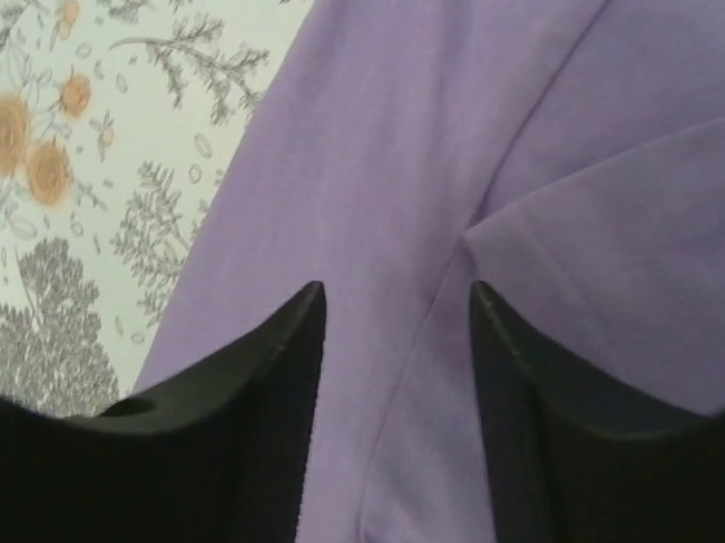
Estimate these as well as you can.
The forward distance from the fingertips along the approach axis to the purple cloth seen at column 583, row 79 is 5.5 cm.
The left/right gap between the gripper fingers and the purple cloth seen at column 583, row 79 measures 5.1 cm right.
